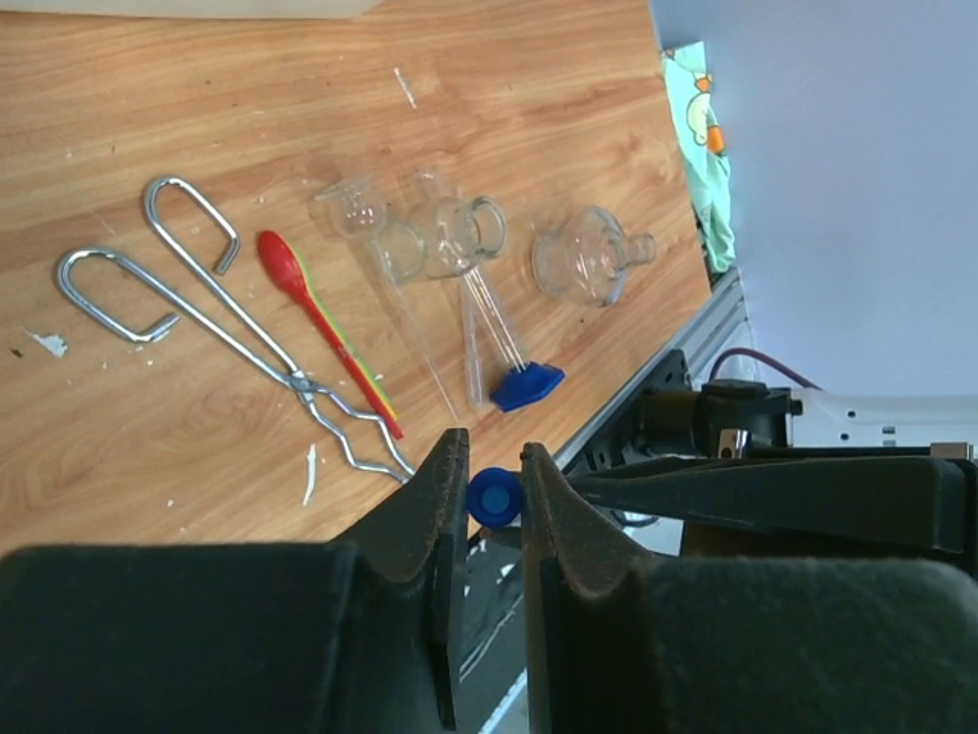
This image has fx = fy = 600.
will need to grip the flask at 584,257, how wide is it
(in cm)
8.3 centimetres
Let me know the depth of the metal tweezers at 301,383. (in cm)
32.6 centimetres
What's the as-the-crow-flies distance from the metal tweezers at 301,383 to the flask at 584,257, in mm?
228 millimetres
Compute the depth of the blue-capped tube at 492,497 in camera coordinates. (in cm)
13.0 centimetres
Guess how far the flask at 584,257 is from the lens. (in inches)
17.5 inches
